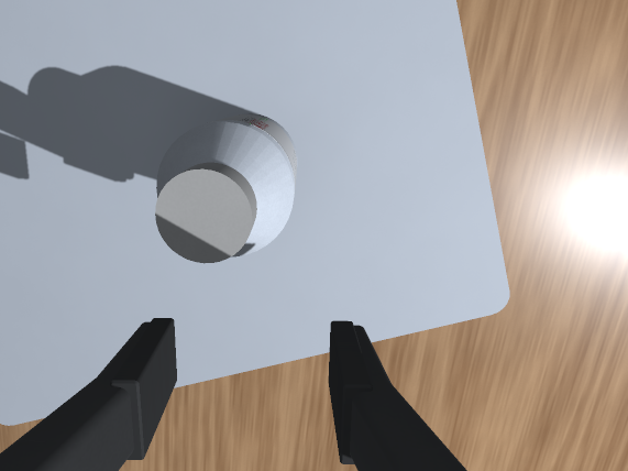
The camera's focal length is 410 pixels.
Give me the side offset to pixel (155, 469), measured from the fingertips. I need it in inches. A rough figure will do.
I'd say 3 in left.

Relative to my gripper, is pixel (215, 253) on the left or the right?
Looks like left.

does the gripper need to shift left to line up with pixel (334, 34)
no

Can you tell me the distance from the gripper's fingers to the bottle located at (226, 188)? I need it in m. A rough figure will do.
0.05 m away.

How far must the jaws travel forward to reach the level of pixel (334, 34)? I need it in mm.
Around 121 mm to go.

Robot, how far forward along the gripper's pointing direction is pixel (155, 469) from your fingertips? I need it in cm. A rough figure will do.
Close to 14 cm.

